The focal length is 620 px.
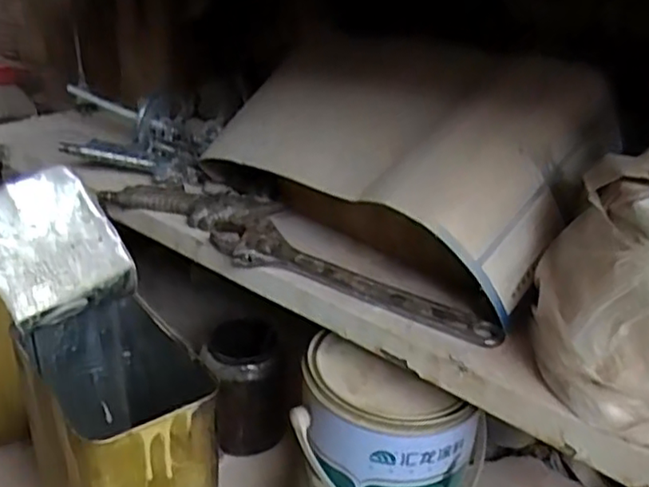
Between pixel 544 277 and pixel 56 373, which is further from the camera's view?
pixel 56 373

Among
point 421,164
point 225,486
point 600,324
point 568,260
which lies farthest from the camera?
point 225,486

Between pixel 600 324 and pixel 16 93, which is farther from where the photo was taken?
pixel 16 93

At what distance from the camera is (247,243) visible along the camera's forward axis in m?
0.58

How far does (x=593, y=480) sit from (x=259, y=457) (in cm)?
38.2

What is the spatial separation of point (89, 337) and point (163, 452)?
17.8cm

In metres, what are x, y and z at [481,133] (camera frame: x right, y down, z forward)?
(0.130, -0.091, 0.515)

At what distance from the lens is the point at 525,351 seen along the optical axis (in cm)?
48.3

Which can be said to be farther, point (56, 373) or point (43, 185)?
point (56, 373)

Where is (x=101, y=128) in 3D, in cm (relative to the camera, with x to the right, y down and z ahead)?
(-33.9, -17.5, 95.0)

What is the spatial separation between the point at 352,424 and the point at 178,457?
14.4cm

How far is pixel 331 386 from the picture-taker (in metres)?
0.54

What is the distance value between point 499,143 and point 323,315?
0.20 metres

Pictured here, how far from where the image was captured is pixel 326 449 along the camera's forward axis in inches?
21.16

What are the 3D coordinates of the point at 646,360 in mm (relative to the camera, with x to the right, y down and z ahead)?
(201, 73, 390)

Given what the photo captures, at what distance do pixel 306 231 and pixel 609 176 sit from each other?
320 millimetres

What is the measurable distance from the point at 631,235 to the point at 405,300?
18.6 cm

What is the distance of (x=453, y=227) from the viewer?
474 mm

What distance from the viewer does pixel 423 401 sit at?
53.5 cm

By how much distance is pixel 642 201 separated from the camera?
0.40 metres

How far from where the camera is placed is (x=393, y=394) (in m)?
0.54

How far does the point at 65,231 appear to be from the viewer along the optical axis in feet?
1.59

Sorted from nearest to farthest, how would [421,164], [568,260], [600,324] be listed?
1. [600,324]
2. [568,260]
3. [421,164]
